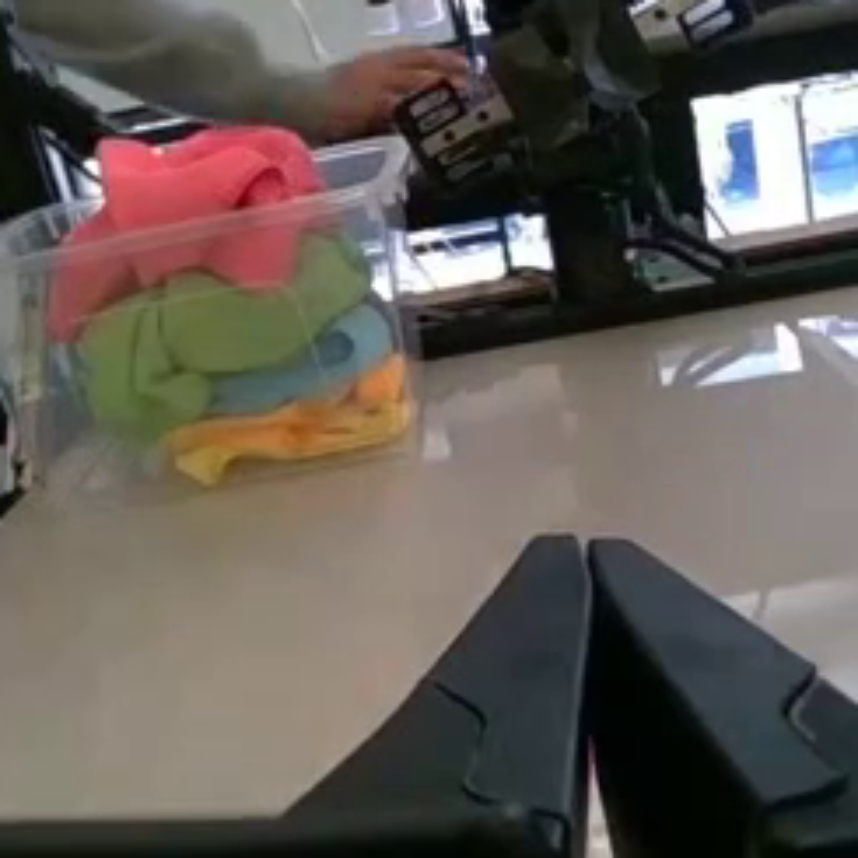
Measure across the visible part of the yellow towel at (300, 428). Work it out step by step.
True span: about 13.5 cm
Edge pixels: (178, 469), (404, 395)
Span in pixels = sqrt((404 - 178)^2 + (469 - 395)^2) = 238 px
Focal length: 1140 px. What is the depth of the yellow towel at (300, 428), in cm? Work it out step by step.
Distance = focal length * true span / span in pixels = 1140 * 13.5 / 238 = 64.7 cm
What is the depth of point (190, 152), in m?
0.617
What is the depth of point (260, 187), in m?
0.600
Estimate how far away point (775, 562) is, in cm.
45.7
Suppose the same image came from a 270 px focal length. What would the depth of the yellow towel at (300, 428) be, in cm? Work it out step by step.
Distance = focal length * true span / span in pixels = 270 * 13.5 / 238 = 15.3 cm
